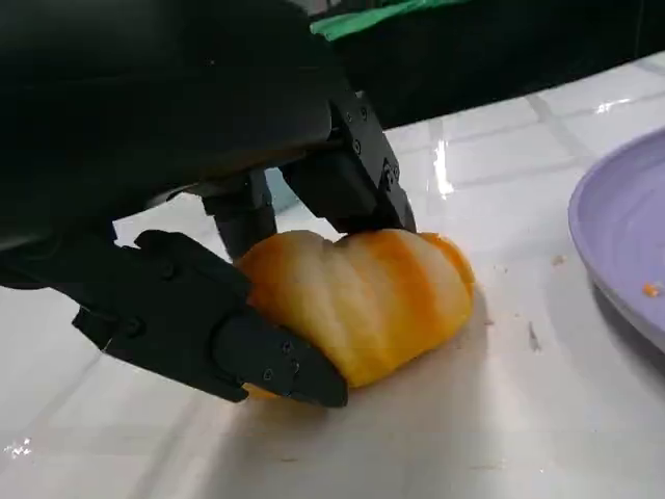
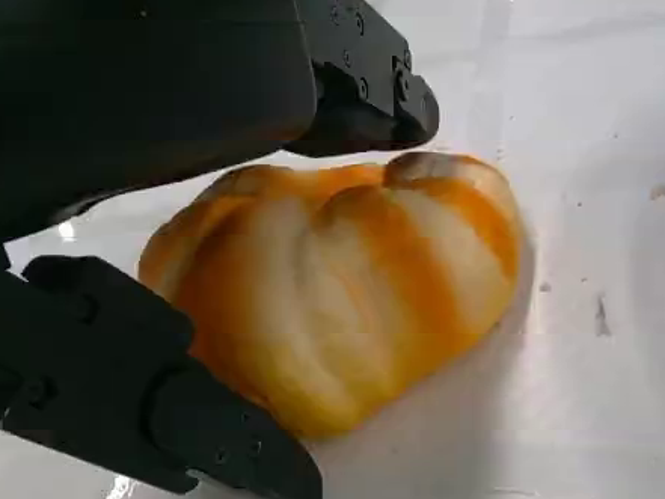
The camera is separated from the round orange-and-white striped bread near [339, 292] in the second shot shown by 13cm.
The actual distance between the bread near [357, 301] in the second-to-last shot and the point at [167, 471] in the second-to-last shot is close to 9cm.
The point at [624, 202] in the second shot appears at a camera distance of 17cm.
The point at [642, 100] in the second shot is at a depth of 20cm.
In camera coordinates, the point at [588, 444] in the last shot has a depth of 13cm.
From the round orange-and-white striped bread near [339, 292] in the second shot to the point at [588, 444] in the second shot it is 6cm.
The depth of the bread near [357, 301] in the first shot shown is 12cm.
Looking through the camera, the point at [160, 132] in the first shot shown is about 6cm away.
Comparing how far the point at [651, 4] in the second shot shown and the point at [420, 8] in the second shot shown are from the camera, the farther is the point at [420, 8] in the second shot shown.
